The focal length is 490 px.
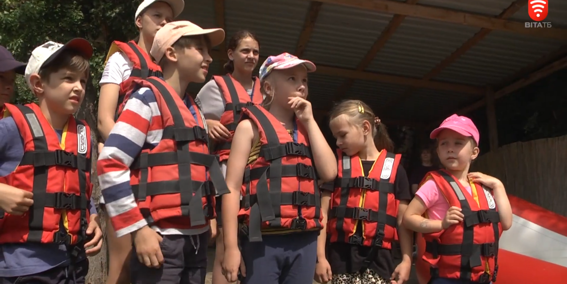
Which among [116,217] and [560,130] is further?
[560,130]

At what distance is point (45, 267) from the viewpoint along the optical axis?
2.24 meters

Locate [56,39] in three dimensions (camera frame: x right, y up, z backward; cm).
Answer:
(-261, 118, -562)

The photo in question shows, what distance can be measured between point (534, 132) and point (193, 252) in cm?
941

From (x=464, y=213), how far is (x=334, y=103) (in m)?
1.20

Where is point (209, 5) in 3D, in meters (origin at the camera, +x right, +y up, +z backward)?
(-1.21, 2.22, -7.94)

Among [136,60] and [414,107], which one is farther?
[414,107]

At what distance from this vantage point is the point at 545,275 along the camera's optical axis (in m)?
3.92

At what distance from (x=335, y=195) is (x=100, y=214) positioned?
2984mm

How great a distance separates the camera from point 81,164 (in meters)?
2.41

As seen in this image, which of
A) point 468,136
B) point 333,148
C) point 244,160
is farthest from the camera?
point 333,148

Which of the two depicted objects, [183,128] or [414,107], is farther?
[414,107]

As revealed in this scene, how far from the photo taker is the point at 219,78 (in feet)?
11.1

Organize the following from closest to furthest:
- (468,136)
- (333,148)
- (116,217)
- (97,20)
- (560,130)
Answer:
(116,217), (468,136), (97,20), (560,130), (333,148)

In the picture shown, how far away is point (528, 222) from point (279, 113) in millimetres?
2750

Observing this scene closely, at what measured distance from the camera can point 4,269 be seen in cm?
218

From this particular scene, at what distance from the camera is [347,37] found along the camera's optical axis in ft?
29.0

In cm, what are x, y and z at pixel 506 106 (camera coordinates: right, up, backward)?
(499, 79, -1094)

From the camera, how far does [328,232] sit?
325 cm

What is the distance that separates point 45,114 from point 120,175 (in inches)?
25.2

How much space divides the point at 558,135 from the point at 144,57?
28.7 ft

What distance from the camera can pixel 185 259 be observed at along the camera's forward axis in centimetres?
227

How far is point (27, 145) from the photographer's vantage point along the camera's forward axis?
226 centimetres
